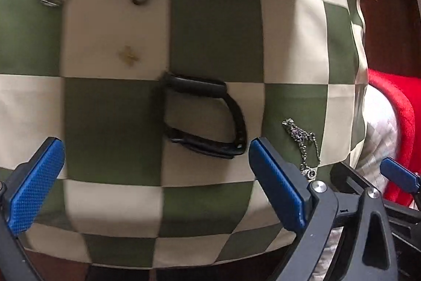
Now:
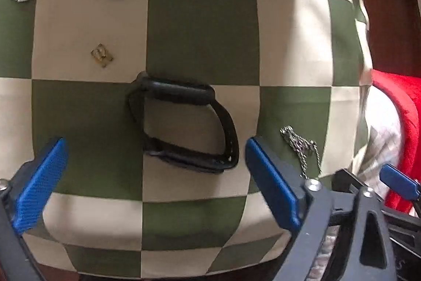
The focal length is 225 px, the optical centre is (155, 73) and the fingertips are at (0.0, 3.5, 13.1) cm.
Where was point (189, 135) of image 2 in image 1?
[204, 124]
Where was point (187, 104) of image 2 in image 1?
[203, 97]
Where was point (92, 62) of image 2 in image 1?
[120, 61]
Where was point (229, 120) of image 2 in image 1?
[239, 112]
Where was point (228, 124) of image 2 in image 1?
[238, 116]
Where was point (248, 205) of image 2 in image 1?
[255, 191]
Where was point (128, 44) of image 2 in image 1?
[151, 46]
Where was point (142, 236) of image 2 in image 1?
[159, 222]
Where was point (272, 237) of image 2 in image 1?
[277, 224]
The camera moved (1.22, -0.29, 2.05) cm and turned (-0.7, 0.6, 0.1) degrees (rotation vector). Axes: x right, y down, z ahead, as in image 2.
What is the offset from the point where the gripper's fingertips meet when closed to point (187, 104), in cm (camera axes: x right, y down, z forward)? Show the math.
In image 1: (203, 97)
Lens distortion: small
Without the rotation = (203, 97) rotated by (0.7, -0.6, -0.1) degrees = (201, 94)
Disparity in x = 201 - 187 = 14 px
Pixels from centre = 201 - 155 = 46 px
Depth = (focal length * move right - pixels from centre * move ahead) / disparity = (225 * 1.22 - 46 * 2.05) / 14 = (274.5 - 94.3) / 14 = 180.2 / 14 = 12.9 cm
Right of the camera = (x - centre x) * depth / focal length = (187 - 155) * 12.9 / 225 = 1.8 cm
Down from the camera = (y - centre y) * depth / focal length = (104 - 73) * 12.9 / 225 = 1.8 cm
From the fingertips = (right, down, depth) - fingertips = (1.8, 1.8, 12.9) - (0.0, 3.5, 13.1) = (1.8, -1.7, -0.2) cm
Would closing now pinch that exact spot? maybe
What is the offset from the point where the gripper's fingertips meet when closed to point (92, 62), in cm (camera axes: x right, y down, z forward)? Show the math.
In image 1: (120, 61)
Lens distortion: small
Without the rotation = (120, 61) rotated by (0.7, -0.6, -0.1) degrees = (118, 58)
Disparity in x = 118 - 92 = 26 px
Pixels from centre = 118 - 155 = -37 px
Depth = (focal length * move right - pixels from centre * move ahead) / disparity = (225 * 1.22 - (-37) * 2.05) / 26 = (274.5 - (-75.85)) / 26 = 350.35 / 26 = 13.5 cm
Right of the camera = (x - centre x) * depth / focal length = (92 - 155) * 13.5 / 225 = -3.8 cm
Down from the camera = (y - centre y) * depth / focal length = (62 - 73) * 13.5 / 225 = -0.7 cm
From the fingertips = (right, down, depth) - fingertips = (-3.8, -0.7, 13.5) - (0.0, 3.5, 13.1) = (-3.8, -4.2, 0.4) cm
Would closing now pinch that exact spot? no
